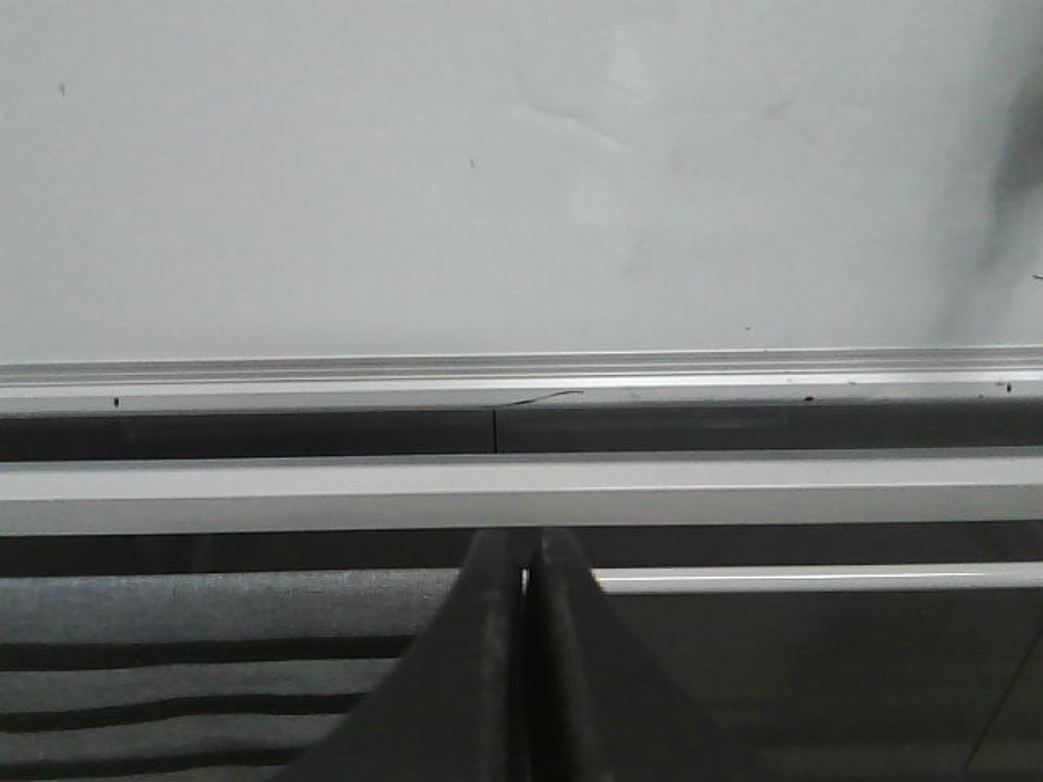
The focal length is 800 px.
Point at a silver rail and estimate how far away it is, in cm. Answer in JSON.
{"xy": [522, 380], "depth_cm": 26.0}
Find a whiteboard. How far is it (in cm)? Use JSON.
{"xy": [491, 163], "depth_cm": 22.1}
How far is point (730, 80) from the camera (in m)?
0.209
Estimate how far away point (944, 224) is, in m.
0.232
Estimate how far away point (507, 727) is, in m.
0.068
